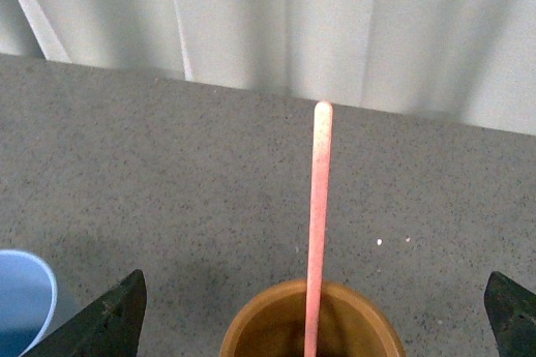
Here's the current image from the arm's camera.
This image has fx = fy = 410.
Q1. Suppose something hits the pink chopstick @ <322, 132> on the side next to the cup @ <5, 300>. Does the pink chopstick @ <322, 132> move right or left in the image?
A1. right

Q2. Sliding a ruler held flat across the picture from its top edge downward, which of the cup @ <5, 300> or the pink chopstick @ <322, 132> does the ruler reach first?
A2. the pink chopstick

Q3. From which side of the photo should a sideways-moving cover start so that the cup @ <5, 300> stays visible longer than the pink chopstick @ <322, 132>, right or left?
A3. right

Q4. Suppose the photo is turned upside down. Does the cup @ <5, 300> end up nearer the bottom than the pink chopstick @ <322, 132>?
A4. no

